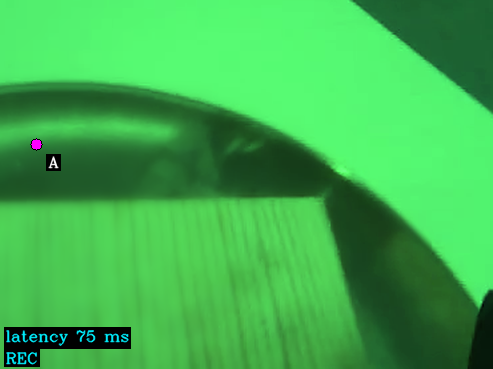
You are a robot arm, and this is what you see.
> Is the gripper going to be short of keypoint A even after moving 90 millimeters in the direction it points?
yes
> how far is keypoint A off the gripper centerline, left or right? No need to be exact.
left 56 millimeters
